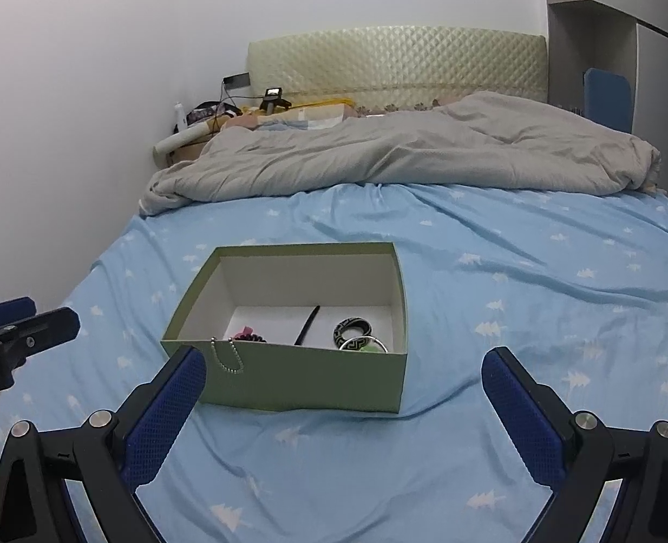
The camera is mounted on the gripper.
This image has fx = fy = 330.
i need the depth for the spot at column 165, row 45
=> Somewhere near 137.1 cm.
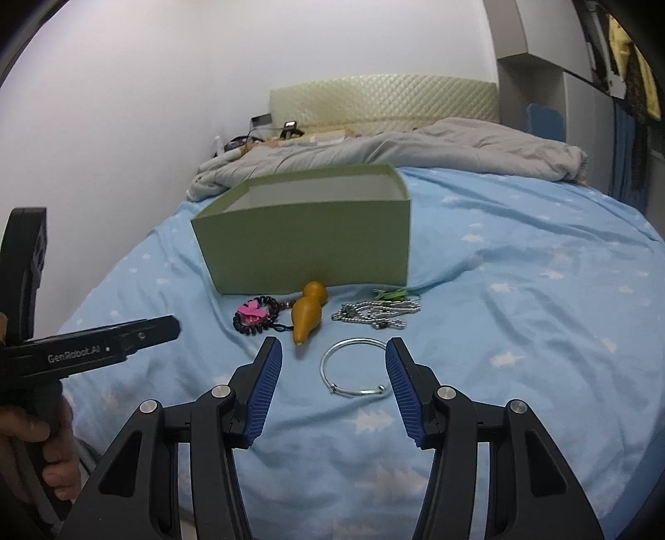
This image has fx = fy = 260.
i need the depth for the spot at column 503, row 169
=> Somewhere near 63.6 cm.
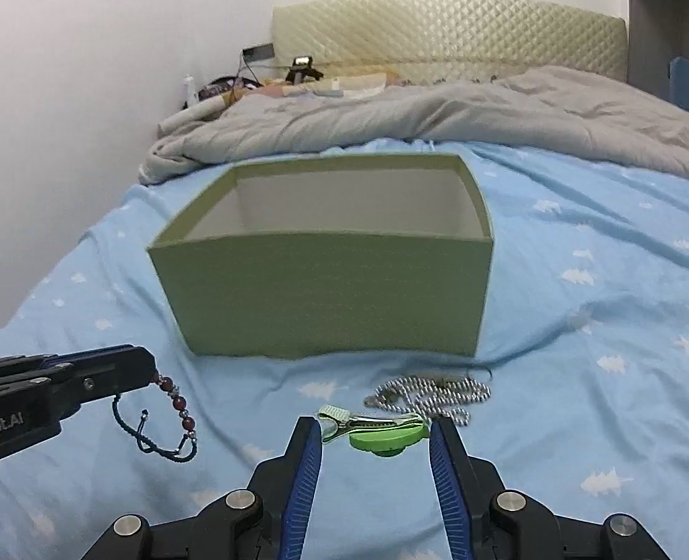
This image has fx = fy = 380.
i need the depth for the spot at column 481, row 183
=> Somewhere near 52.7 cm.
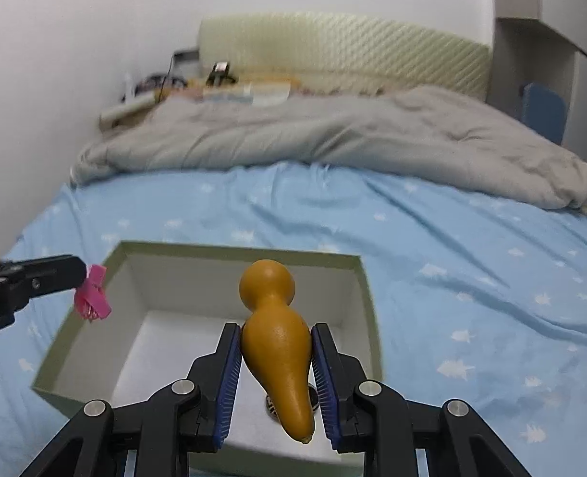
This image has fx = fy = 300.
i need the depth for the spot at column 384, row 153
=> Somewhere near 61.1 cm.
